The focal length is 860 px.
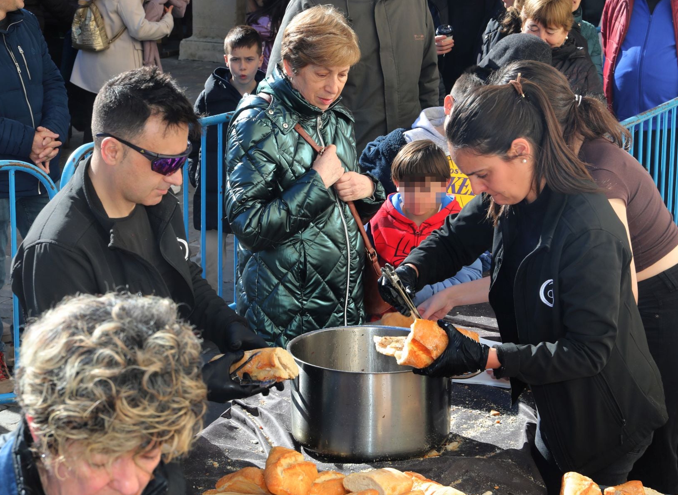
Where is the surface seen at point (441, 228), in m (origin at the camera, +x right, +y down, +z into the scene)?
(0.39, -0.07, 3.31)

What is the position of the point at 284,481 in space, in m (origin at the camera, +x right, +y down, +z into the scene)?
(-0.14, 0.59, 2.16)

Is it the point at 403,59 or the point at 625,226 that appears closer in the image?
the point at 625,226

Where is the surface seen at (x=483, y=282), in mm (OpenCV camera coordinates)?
(608, 149, 3625)

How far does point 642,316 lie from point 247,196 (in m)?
1.50

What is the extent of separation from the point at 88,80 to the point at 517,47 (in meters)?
5.15

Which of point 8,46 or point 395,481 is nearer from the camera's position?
point 395,481

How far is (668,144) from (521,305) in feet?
13.9

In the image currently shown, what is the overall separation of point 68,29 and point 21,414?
25.5ft

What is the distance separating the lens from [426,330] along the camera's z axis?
246cm

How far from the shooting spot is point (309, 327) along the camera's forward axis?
3.55 meters

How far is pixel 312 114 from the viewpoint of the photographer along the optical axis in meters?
3.40

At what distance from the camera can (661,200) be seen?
2.98 metres

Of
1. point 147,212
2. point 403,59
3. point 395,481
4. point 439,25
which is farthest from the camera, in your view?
point 439,25

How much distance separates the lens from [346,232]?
355 centimetres

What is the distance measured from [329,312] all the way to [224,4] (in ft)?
36.3

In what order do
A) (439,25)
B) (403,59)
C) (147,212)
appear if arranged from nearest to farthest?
(147,212), (403,59), (439,25)

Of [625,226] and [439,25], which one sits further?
[439,25]

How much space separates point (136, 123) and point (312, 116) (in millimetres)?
1119

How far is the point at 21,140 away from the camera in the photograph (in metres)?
4.65

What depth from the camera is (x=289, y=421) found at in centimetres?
273

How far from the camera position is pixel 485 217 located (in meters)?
3.14

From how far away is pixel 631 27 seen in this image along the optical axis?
255 inches
